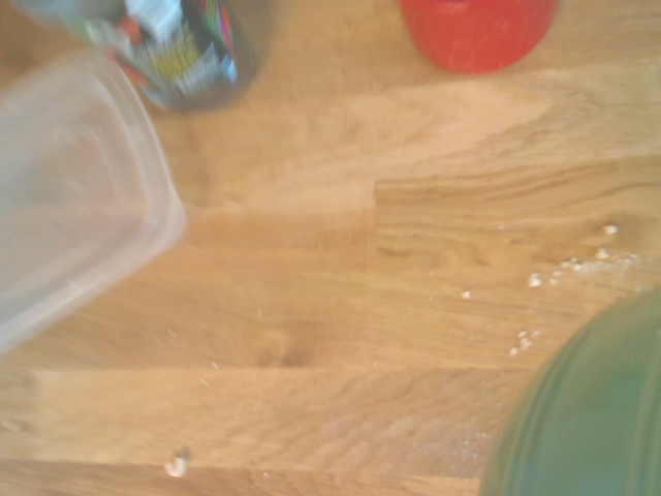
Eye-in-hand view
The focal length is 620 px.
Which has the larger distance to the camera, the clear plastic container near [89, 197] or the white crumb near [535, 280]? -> The clear plastic container, it's more distant.
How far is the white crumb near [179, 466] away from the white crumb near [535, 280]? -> Just about 21 cm.
